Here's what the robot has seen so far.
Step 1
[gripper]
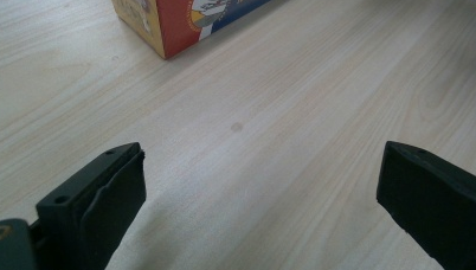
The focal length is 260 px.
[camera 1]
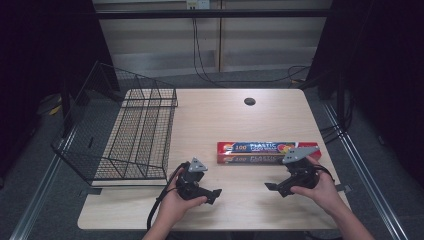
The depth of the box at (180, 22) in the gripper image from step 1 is 15 cm.
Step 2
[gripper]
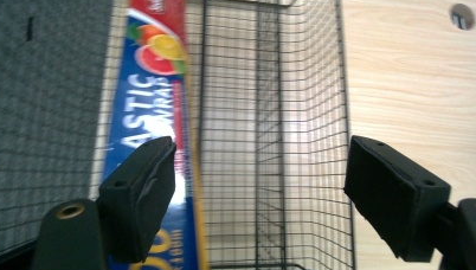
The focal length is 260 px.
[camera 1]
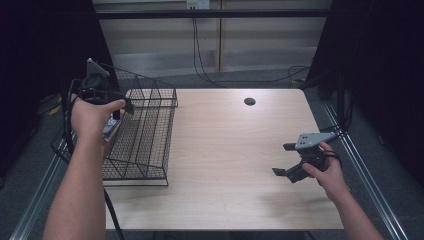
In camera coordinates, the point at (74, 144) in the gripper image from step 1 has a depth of 13 cm.
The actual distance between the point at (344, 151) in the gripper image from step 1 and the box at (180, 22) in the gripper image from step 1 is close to 12 cm.
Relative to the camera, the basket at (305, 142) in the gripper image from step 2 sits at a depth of 35 cm.
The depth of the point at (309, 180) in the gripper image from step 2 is 34 cm.
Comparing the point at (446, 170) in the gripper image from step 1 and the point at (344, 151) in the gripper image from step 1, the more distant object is the point at (344, 151) in the gripper image from step 1.
